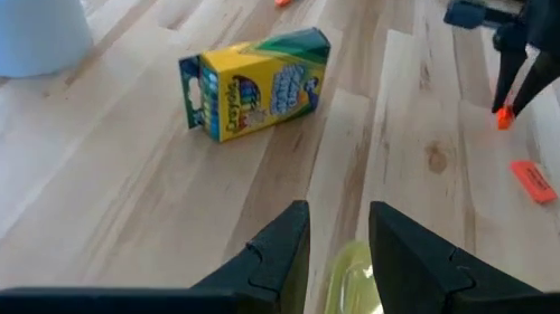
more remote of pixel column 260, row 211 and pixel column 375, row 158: pixel column 375, row 158
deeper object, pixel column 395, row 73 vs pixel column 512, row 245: pixel column 395, row 73
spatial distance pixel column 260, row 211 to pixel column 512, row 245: 0.211 m
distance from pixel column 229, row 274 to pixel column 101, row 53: 0.359 m
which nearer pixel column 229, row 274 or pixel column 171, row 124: pixel column 229, row 274
